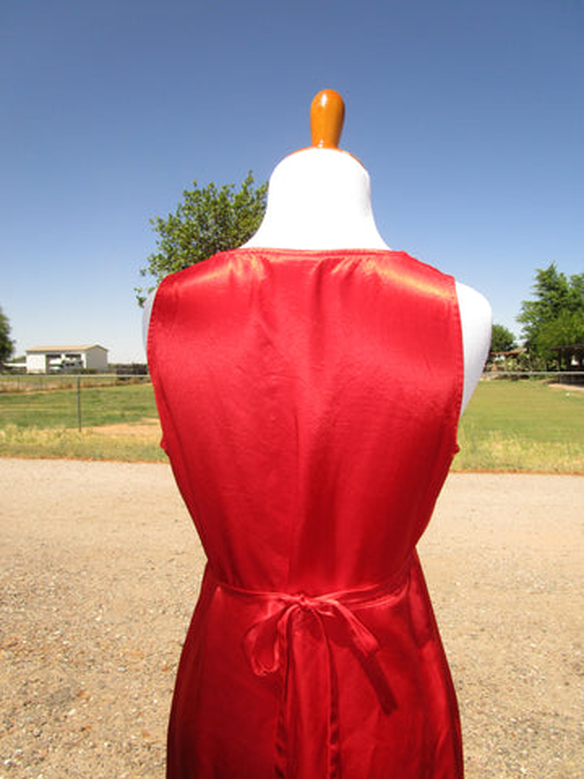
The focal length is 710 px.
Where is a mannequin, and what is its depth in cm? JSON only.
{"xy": [346, 219], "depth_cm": 80.0}
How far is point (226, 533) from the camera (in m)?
0.722
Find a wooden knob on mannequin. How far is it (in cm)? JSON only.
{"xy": [326, 119], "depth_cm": 86.0}
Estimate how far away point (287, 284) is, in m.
0.697
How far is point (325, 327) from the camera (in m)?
0.695
